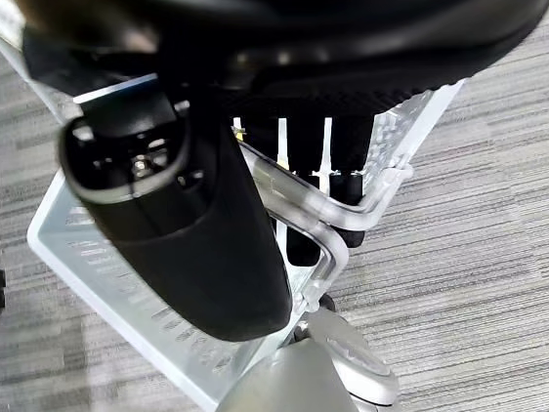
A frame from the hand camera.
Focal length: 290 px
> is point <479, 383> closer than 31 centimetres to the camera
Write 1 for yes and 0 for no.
0
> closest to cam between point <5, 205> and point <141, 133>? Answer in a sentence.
Point <141, 133> is in front.
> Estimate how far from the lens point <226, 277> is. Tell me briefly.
Somewhere near 6.7 centimetres.
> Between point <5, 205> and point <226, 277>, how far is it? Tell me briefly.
Straight line: 91.9 centimetres.
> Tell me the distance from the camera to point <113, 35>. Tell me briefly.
Maybe 4.7 centimetres.
